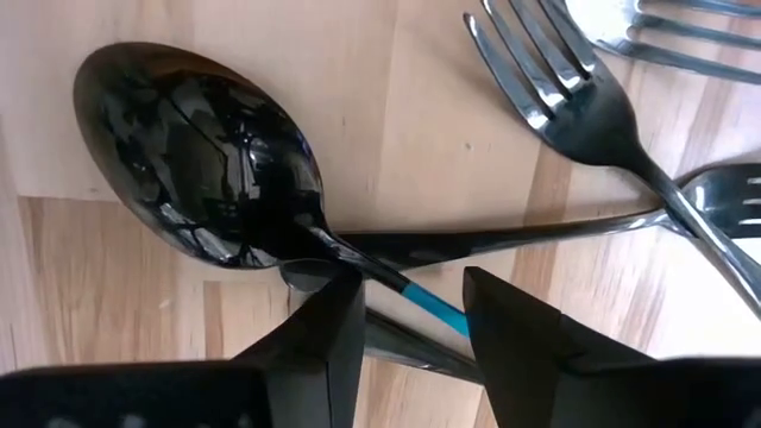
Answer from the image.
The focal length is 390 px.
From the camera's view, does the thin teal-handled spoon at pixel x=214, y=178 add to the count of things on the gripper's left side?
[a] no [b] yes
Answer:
b
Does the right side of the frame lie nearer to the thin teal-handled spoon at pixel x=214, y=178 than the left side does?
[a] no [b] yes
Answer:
a
